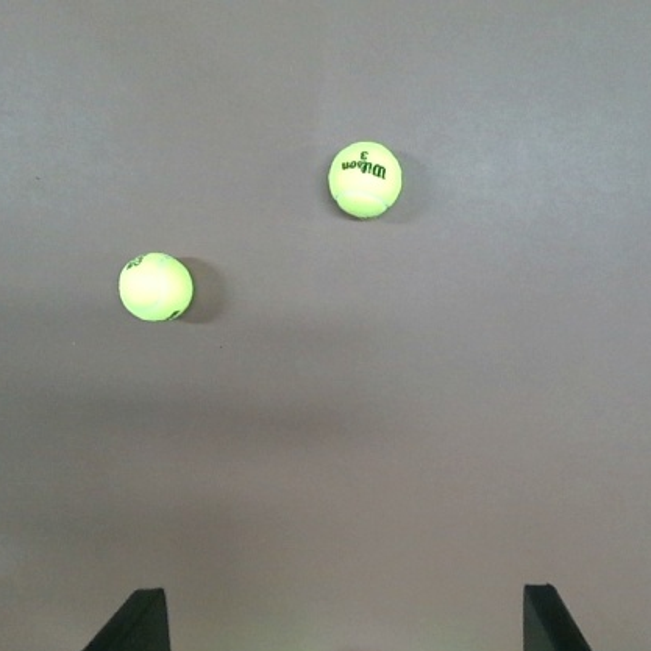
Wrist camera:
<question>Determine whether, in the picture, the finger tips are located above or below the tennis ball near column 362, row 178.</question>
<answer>below</answer>
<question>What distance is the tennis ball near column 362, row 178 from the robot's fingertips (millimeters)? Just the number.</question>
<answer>448</answer>
